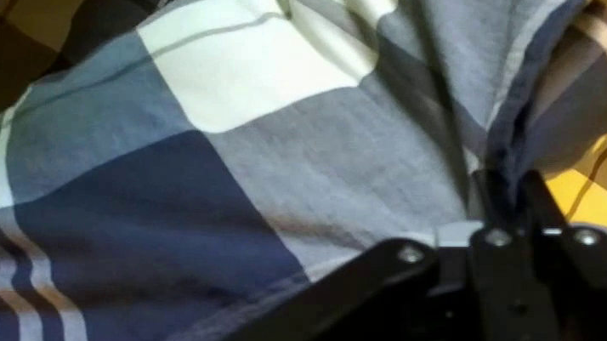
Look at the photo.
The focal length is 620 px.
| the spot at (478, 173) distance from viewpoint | 15.5 cm |
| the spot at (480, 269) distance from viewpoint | 11.2 cm |
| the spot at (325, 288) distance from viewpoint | 11.2 cm |
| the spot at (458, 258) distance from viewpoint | 12.5 cm |
